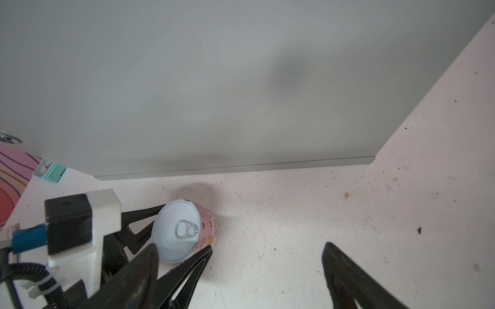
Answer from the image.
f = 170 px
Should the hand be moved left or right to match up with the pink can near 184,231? Left.
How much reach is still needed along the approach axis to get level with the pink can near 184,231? 10.1 centimetres.
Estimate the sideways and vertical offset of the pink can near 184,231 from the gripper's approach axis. 6.7 centimetres left; 10.0 centimetres down.
